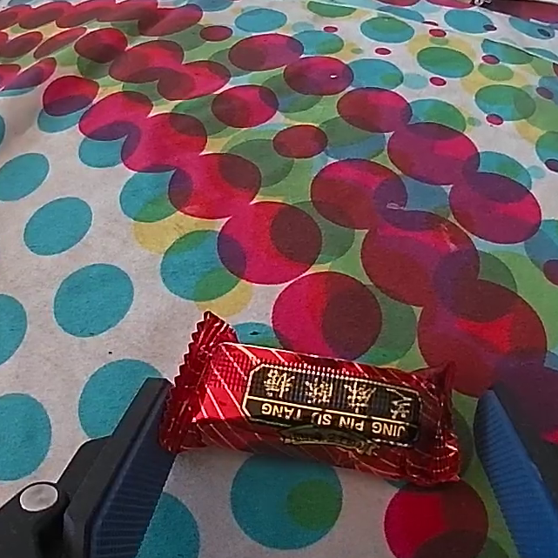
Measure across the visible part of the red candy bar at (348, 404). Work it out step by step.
Actual size: about 6.1 cm
Edge pixels: (174, 381), (452, 419)
Size in pixels = sqrt((452 - 174)^2 + (419 - 381)^2) = 281 px
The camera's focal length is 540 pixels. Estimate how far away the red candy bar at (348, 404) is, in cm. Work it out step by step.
Distance = focal length * actual size / size in pixels = 540 * 6.1 / 281 = 11.7 cm
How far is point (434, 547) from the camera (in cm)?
10.2
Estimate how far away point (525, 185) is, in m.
0.169
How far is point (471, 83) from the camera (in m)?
0.204
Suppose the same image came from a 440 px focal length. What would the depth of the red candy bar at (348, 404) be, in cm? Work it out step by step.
Distance = focal length * actual size / size in pixels = 440 * 6.1 / 281 = 9.6 cm
